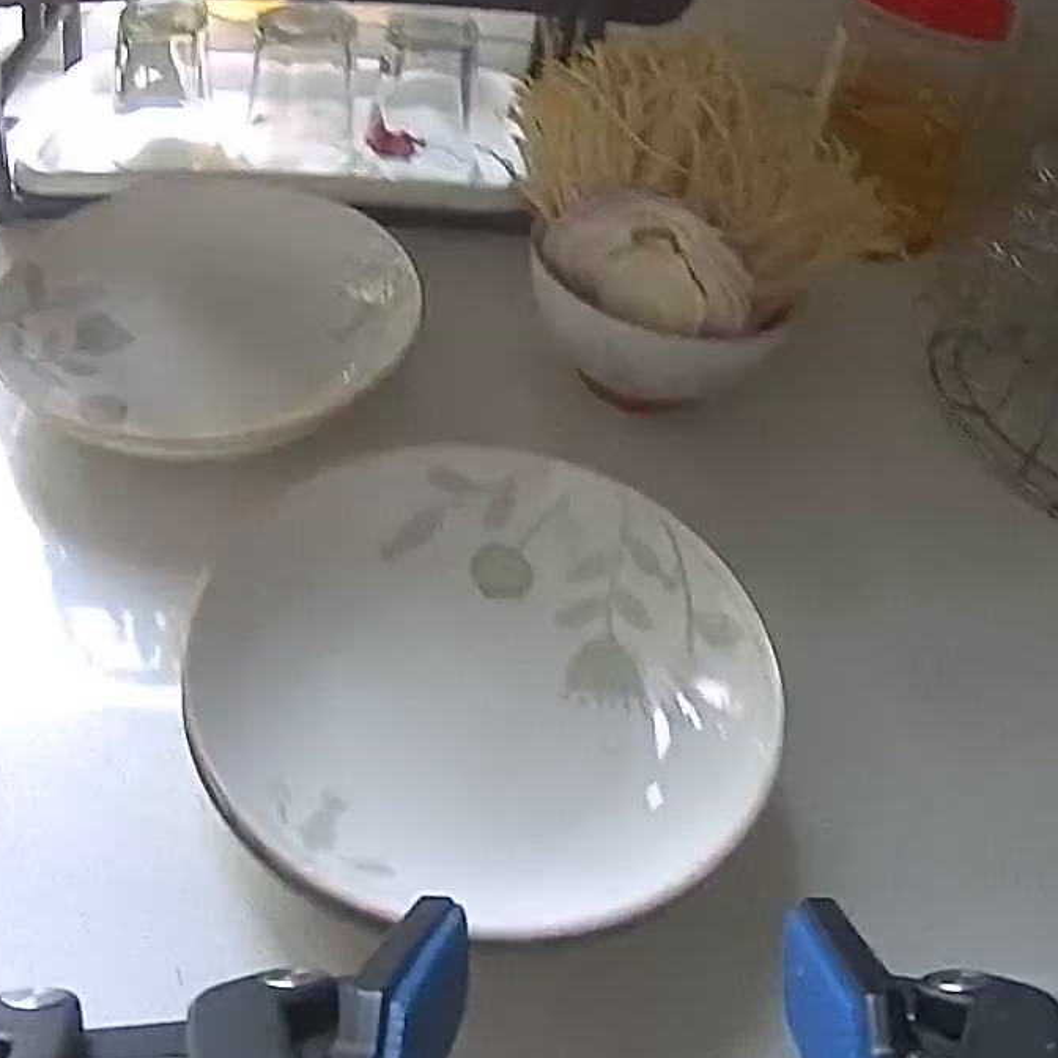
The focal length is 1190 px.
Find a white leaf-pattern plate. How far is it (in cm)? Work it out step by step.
Pixel: (469, 676)
Opposite edges: (188, 634), (780, 750)
Apparent span = √((780 - 188)² + (750 - 634)²) = 603 px
Actual span ≈ 18.3 cm
Depth = focal length · actual span / apparent span = 1190 · 18.3 / 603 = 36.1 cm
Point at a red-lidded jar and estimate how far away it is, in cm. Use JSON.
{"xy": [924, 29], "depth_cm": 54.4}
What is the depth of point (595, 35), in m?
0.50
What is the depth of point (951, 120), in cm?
59.0
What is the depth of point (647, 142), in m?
0.46
